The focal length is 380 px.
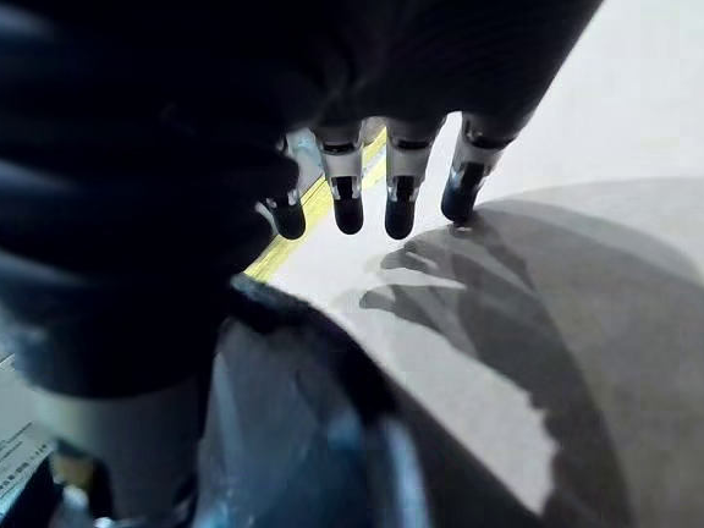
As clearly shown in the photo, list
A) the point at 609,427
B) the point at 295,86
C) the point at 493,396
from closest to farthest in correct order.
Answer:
the point at 295,86
the point at 609,427
the point at 493,396

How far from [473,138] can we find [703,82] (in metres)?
0.086

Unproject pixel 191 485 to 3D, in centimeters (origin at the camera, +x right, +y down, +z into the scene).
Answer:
(-3.4, 4.7, 7.9)

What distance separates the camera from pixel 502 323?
11.9cm

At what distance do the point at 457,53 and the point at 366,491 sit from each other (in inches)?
3.94

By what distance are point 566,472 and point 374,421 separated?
0.153 feet

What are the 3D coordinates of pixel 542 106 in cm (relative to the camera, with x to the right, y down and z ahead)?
(8.9, -7.3, 18.9)

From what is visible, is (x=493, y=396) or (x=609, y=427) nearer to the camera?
(x=609, y=427)

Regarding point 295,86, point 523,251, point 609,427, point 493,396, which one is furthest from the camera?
point 523,251

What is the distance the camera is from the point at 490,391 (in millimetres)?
104

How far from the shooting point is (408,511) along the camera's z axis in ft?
0.281

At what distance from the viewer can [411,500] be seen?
0.287 ft

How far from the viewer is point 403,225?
167 millimetres

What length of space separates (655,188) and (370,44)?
0.100 meters

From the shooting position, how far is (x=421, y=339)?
133mm

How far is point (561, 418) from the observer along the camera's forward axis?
88 millimetres

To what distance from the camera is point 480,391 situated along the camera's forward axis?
4.17 inches

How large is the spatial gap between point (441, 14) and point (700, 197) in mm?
89

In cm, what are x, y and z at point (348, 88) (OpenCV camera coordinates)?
(-0.1, -3.3, 7.6)

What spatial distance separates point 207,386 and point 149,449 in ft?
0.048

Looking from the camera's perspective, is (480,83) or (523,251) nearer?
(480,83)

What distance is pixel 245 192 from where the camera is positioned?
65 millimetres

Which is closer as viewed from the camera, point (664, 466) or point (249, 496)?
point (664, 466)
